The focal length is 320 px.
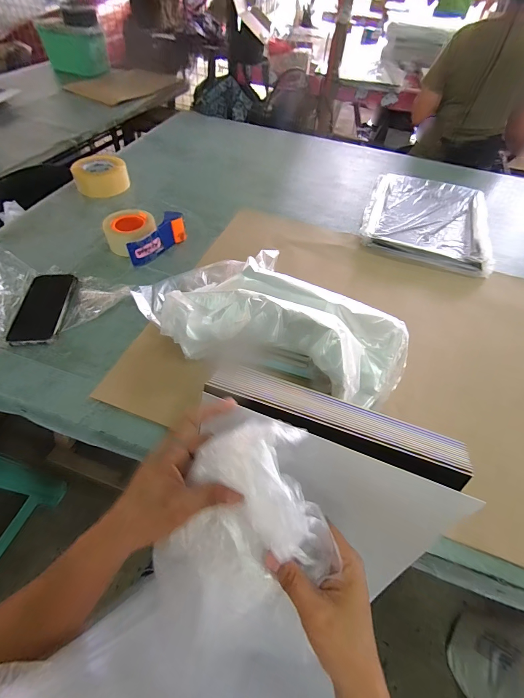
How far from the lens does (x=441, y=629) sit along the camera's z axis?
102.2 centimetres

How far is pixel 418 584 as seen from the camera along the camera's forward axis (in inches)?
42.52

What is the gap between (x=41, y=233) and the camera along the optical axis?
74.9 cm

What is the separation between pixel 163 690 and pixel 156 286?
0.57m

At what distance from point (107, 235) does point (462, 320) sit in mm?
757

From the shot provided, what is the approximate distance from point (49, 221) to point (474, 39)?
5.420 feet

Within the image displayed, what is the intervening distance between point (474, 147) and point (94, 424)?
5.586 feet

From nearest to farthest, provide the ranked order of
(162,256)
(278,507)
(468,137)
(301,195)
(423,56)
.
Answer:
(278,507), (162,256), (301,195), (468,137), (423,56)

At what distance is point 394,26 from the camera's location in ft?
6.46

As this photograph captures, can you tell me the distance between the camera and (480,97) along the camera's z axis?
49.29 inches

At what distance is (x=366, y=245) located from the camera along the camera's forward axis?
30.50 inches

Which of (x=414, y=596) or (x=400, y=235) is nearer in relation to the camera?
(x=400, y=235)

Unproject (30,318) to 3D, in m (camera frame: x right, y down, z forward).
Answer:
(-0.424, -0.057, 0.590)

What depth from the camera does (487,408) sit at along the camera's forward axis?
0.52m

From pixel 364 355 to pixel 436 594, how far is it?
1.06m

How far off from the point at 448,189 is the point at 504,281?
15.61 inches

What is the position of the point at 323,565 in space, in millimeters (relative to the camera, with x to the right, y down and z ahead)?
(50, 175, 260)

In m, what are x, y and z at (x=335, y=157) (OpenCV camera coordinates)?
(0.258, -0.675, 1.134)

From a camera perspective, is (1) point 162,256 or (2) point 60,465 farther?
(2) point 60,465

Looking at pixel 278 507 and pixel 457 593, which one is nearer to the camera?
pixel 278 507

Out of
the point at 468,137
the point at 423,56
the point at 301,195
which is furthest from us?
the point at 423,56

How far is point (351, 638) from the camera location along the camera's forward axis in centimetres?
22.7

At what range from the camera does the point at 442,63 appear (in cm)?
132.6
